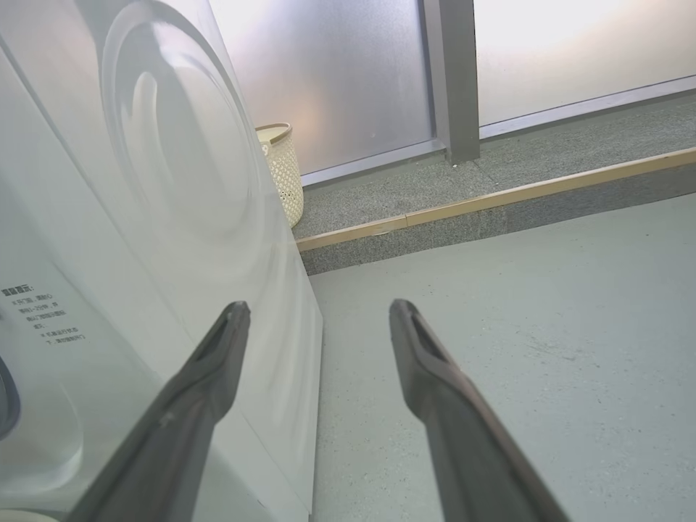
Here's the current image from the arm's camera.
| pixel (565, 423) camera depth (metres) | 0.561 |
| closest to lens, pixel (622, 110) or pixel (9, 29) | pixel (9, 29) |
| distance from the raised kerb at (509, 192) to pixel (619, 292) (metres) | 0.330 |
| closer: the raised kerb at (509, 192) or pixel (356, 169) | raised kerb at (509, 192) |
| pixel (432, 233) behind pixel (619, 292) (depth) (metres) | 0.241 |
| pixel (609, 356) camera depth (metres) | 0.632 |
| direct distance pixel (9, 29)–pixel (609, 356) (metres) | 0.833 |
